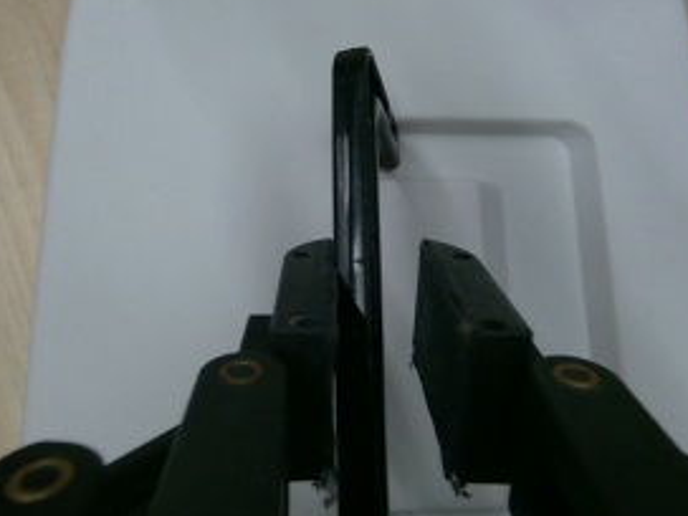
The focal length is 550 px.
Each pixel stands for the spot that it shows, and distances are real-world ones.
From the point at 448,223 to the point at 175,365 it is 8.0 centimeters.
The camera sees the point at 448,223 at a depth of 15.0 centimeters.
In this image, the depth of the point at 175,365 is roughly 13.5 centimeters.
